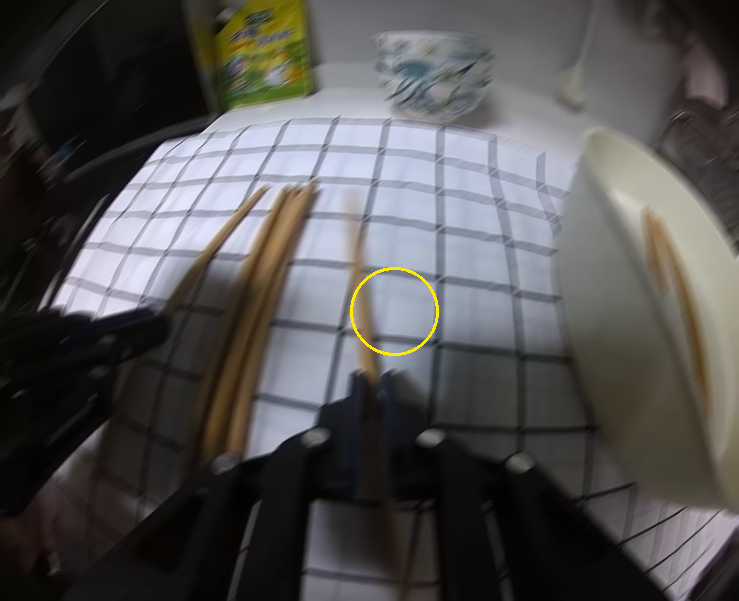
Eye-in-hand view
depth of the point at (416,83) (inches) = 7.8
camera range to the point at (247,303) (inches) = 5.7
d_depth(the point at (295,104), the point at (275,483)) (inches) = 9.3
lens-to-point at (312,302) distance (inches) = 5.8
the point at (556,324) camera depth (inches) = 5.5
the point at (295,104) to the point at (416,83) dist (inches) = 6.9
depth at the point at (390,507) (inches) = 3.8
